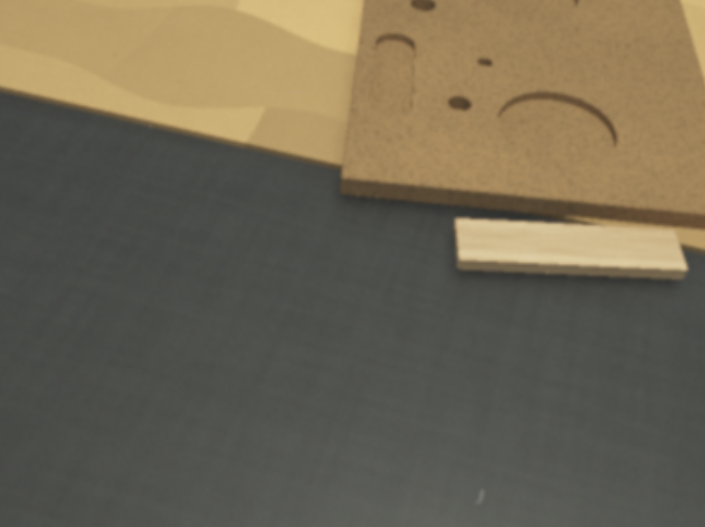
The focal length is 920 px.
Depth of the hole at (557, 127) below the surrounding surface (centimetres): 0.4
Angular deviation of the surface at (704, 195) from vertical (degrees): 90
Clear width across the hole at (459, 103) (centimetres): 1.0
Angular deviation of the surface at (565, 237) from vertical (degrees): 90
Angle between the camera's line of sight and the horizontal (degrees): 46
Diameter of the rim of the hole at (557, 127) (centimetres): 4.8
